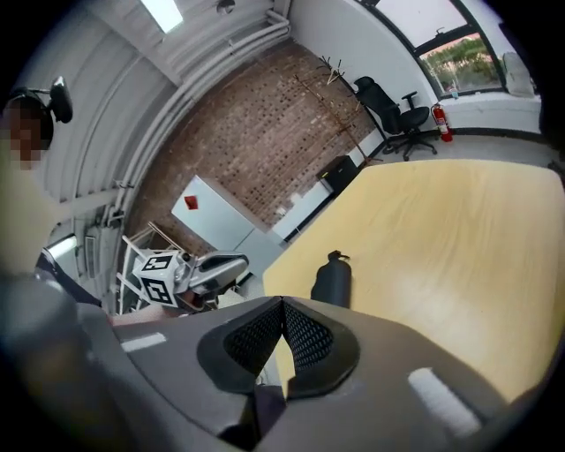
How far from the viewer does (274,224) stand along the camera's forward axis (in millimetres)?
2102

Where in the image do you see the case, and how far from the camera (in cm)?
[331, 282], 19.6 cm

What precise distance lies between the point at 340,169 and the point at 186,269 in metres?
1.732

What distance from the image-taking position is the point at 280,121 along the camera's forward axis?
1.588m

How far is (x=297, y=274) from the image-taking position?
0.361 metres

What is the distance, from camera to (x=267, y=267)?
1.655 metres

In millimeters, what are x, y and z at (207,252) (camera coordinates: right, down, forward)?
(-1331, 409, 2111)

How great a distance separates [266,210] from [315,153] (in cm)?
115.0

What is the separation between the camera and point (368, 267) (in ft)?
0.737

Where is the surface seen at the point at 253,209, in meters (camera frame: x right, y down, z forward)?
(-0.456, -0.295, 1.973)

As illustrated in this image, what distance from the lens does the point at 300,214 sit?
208.9 cm

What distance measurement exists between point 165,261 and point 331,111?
7.231ft

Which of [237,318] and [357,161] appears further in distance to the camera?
[357,161]

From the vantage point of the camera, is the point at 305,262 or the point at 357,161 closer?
the point at 305,262

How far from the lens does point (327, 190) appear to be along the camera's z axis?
6.613 feet

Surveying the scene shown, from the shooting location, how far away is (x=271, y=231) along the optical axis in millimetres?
1908

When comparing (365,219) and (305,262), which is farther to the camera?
(305,262)

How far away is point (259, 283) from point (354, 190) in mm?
1931
